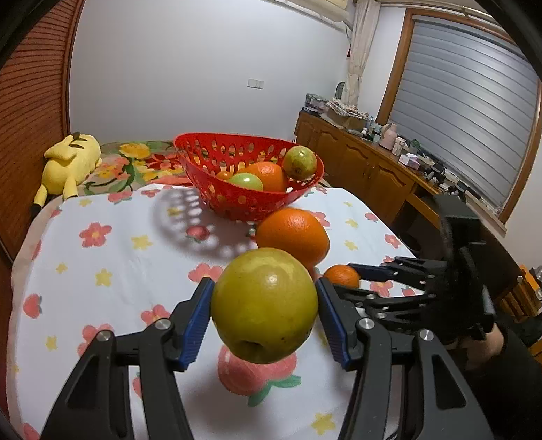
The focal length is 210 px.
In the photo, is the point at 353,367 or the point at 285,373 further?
the point at 285,373

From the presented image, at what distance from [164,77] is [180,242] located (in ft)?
6.337

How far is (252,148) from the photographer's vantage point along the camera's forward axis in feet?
1.415

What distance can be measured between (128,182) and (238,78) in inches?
61.35

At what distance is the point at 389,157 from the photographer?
4.503 ft

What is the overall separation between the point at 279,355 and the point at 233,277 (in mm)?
43

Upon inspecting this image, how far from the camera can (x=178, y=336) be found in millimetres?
66

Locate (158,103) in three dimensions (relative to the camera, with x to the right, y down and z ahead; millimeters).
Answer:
(-1028, -1083, 1562)

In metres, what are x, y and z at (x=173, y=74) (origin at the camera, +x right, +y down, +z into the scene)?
(-0.864, -1.320, 1.444)

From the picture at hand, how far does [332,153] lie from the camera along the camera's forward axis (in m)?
1.852

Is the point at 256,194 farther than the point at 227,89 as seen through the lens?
No

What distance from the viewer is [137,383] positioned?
0.118 m

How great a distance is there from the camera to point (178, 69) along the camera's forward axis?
143.5 centimetres

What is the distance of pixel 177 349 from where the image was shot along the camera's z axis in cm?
6.3

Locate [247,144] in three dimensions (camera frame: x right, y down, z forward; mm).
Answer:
(-48, -157, 426)

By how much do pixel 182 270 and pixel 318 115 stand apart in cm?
220.0

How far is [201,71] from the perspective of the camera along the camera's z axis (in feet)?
5.047

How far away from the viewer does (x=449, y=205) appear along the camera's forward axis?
0.132m

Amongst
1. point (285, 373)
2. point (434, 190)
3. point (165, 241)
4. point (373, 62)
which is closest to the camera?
point (285, 373)

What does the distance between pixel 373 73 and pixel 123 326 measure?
2517 millimetres

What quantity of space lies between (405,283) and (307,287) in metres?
0.176

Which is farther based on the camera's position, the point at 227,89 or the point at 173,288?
the point at 227,89

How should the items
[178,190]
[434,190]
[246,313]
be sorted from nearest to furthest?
[246,313]
[178,190]
[434,190]
